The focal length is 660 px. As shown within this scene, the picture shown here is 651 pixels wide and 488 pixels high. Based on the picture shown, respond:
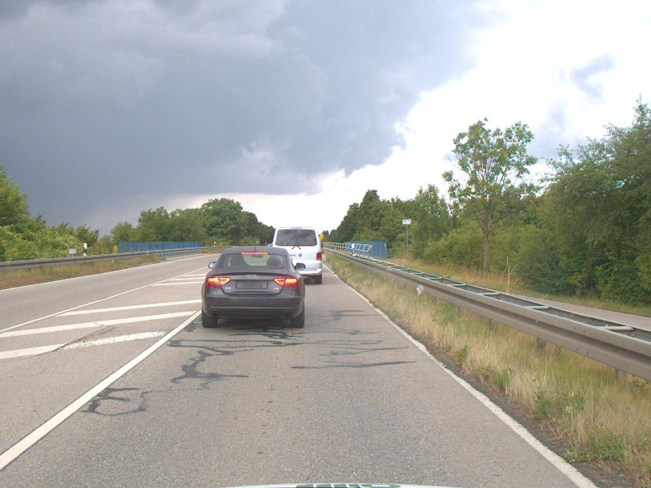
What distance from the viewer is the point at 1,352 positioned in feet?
28.9

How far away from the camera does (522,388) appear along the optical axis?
637cm

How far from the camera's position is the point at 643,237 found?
631 inches

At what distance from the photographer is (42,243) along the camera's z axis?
3385 centimetres

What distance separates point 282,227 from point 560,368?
658 inches

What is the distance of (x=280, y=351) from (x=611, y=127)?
11.8 metres

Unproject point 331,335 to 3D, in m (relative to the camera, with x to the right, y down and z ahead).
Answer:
(0.11, 1.43, 10.81)

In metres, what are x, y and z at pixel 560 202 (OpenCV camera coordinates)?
(6.29, -1.06, 17.66)

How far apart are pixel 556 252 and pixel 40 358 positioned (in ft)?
51.7

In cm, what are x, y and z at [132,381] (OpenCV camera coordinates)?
(-208, 142, 708)

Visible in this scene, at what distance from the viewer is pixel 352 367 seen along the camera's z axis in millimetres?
8028

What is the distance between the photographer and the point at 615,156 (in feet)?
49.2

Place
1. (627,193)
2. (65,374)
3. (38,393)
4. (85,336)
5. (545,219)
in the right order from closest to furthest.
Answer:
(38,393) → (65,374) → (85,336) → (627,193) → (545,219)

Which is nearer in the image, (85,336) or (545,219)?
(85,336)

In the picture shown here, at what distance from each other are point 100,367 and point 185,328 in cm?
352

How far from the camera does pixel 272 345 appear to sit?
9795 millimetres

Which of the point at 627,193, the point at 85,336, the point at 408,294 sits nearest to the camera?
the point at 85,336

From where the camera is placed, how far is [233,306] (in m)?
10.7

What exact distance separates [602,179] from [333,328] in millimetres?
8727

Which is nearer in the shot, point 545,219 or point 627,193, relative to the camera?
point 627,193

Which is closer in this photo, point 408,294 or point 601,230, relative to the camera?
point 408,294

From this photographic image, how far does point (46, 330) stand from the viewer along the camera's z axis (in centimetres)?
1112

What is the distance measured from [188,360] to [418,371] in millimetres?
2919
